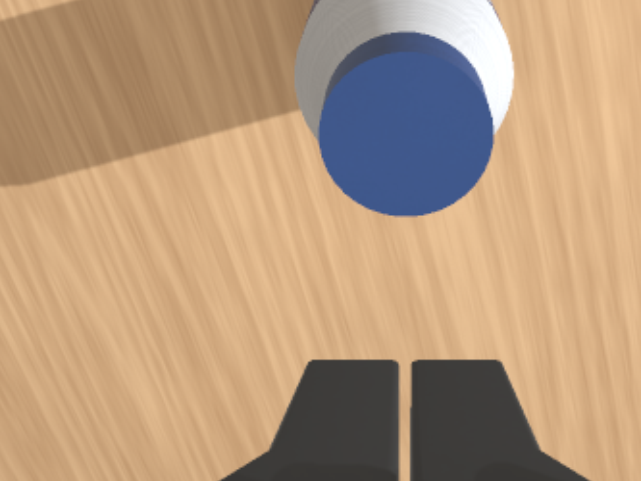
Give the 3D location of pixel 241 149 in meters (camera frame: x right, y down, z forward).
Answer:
(-0.023, -0.027, 0.272)

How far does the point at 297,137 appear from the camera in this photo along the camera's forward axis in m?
0.269

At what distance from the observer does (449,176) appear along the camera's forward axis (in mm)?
158

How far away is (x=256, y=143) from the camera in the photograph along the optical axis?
0.271m

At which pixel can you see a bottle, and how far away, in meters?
(403, 68), 0.150 meters

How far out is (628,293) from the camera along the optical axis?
0.937ft

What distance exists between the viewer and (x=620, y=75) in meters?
0.253

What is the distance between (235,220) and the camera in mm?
283

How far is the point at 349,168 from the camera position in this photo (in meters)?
0.158

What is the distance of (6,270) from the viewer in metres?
0.297
